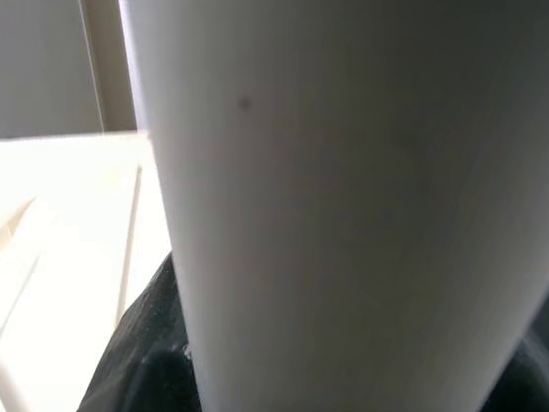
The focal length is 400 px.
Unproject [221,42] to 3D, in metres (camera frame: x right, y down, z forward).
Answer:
(-0.006, -0.018, 0.043)

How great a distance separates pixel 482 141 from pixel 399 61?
0.044 ft

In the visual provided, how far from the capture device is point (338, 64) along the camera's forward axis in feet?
0.133

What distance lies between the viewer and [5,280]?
0.246 metres

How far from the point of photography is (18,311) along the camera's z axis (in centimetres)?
21.7

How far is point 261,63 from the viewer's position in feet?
0.139

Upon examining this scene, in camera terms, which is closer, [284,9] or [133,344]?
[284,9]

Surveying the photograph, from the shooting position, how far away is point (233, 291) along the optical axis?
5.7 cm

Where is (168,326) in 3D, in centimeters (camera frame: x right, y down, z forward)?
(-1.7, 1.9, 6.3)

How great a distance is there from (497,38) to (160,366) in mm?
59

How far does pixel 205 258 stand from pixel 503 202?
0.040 metres

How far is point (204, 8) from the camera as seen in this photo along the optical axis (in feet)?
0.137

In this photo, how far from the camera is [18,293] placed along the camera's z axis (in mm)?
233

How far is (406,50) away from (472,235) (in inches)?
0.98

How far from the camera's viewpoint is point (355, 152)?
0.045 meters

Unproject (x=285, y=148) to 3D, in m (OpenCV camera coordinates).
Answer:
(0.001, -0.007, 0.046)

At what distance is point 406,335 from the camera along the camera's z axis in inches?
2.28

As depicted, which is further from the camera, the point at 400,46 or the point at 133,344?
the point at 133,344
